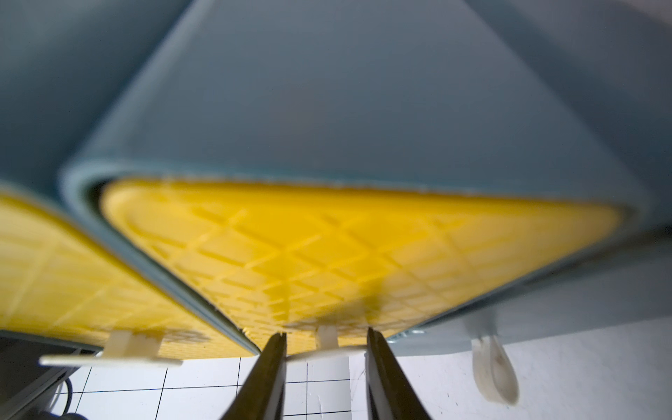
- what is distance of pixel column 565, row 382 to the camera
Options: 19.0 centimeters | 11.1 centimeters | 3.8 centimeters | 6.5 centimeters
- 11.1 centimeters
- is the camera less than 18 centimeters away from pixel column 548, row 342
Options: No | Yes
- Yes
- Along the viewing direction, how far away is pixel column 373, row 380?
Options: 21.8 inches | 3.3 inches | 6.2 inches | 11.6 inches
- 3.3 inches
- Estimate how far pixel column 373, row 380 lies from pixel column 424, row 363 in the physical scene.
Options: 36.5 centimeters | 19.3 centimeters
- 19.3 centimeters
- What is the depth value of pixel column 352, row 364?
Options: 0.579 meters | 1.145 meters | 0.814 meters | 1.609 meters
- 0.579 meters
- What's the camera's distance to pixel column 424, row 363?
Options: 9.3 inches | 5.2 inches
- 9.3 inches
